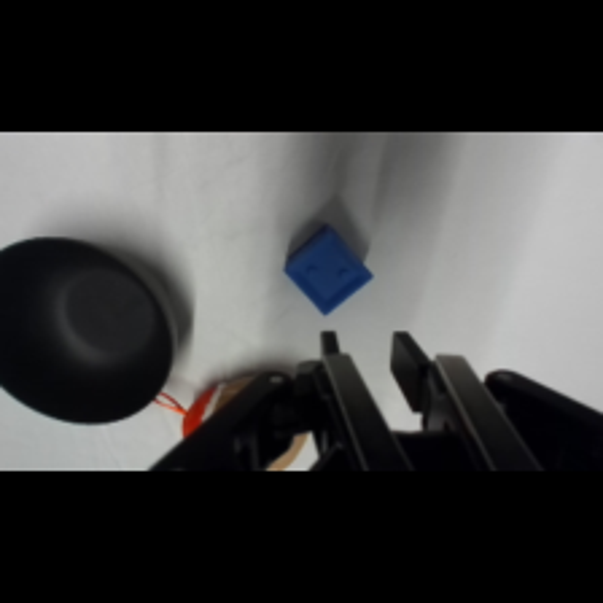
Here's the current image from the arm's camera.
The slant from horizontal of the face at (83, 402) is 68°.
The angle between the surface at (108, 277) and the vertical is 89°.
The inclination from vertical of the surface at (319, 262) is 85°.
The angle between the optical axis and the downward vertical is 17°.
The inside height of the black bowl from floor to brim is 58 millimeters.
